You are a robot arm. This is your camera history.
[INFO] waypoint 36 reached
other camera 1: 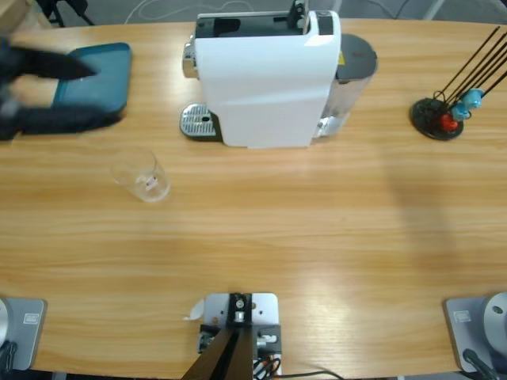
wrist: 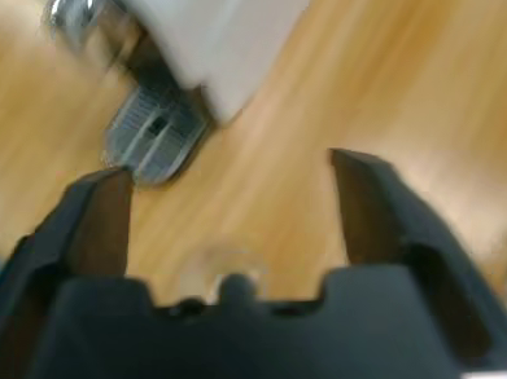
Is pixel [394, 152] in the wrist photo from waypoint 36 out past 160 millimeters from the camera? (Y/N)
Y.
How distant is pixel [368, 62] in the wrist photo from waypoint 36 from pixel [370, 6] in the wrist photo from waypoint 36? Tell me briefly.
Estimated: 63 millimeters.
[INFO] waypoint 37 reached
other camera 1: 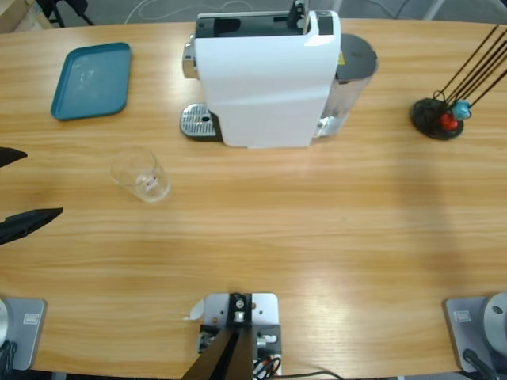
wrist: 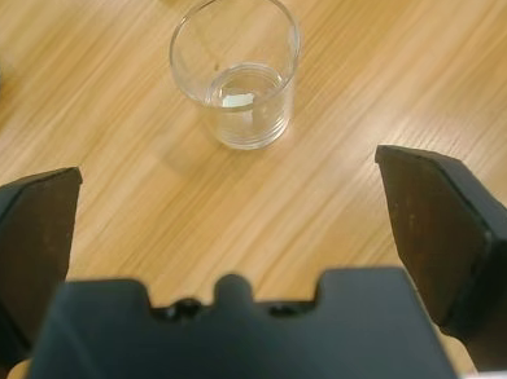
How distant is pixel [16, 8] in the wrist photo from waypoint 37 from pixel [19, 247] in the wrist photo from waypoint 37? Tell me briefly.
Best guess: 334 millimeters.
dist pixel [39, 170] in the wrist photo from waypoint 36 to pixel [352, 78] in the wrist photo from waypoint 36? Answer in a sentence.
That's roughly 327 millimeters.
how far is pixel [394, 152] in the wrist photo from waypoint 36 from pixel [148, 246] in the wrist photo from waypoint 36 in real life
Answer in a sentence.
That's roughly 244 millimeters.
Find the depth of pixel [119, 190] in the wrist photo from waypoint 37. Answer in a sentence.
That's 287 millimeters.
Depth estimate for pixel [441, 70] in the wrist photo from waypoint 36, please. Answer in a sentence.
It's 378 millimeters away.
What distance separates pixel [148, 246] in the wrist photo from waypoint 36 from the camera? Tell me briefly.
Maybe 357 millimeters.
